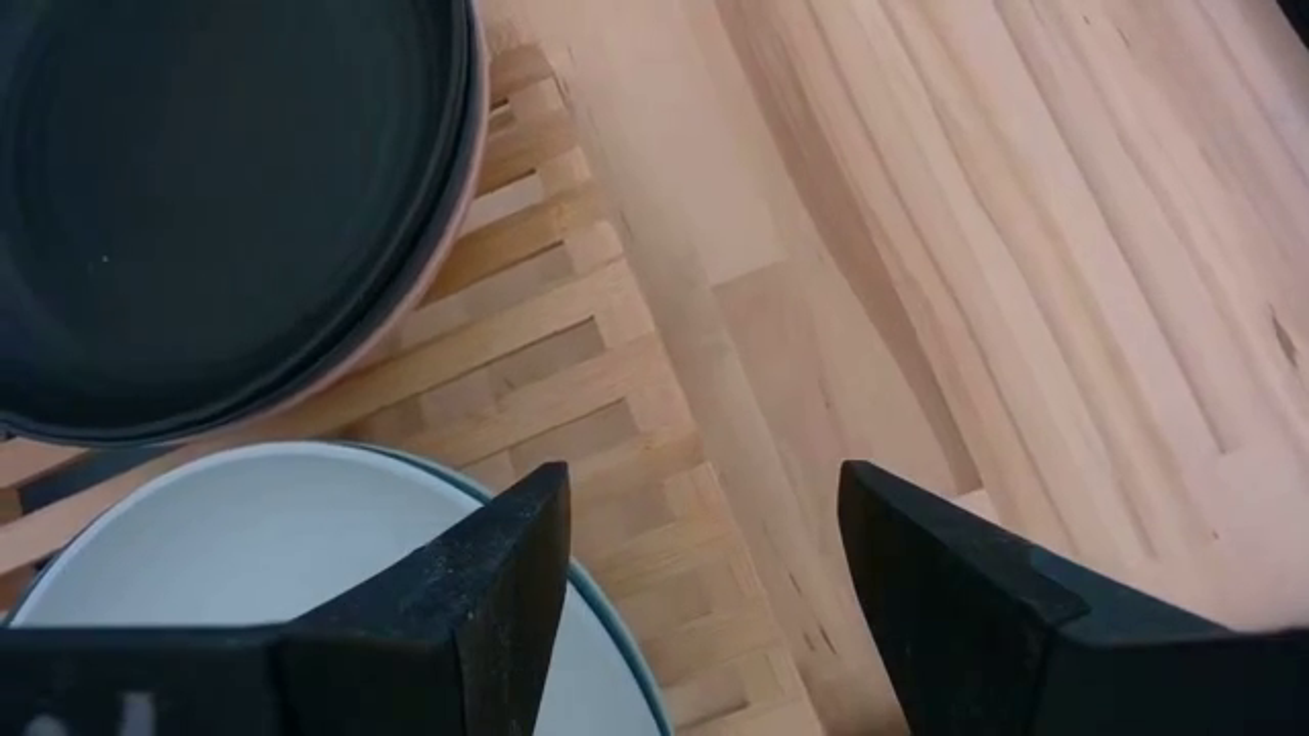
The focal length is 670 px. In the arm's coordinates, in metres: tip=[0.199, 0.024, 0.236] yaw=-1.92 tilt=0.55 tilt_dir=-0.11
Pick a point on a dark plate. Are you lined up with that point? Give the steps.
Dark plate: at (234, 144)
Where the gripper would land: (730, 489)
Gap right in the image ≈ -0.148 m
Gap up in the image ≈ 0.103 m
Image right, in the arm's axes = (cos(yaw), sin(yaw)) = (cos(-1.92), sin(-1.92)) = (-0.342, -0.940)
Image up, in the arm's axes = (-sin(yaw), cos(yaw)) = (0.940, -0.342)
Move = gap right × image right + gap up × image up = -0.148 × (-0.342, -0.940) + 0.103 × (0.940, -0.342) = (0.147, 0.104) m
Target = tip + move = (0.199, 0.024) + (0.147, 0.104) = (0.346, 0.128) m
Distance to move = √(0.147² + 0.104²) = 0.180 m
Lined up (within 0.02 m)? 0.180 ≥ 0.02, so no
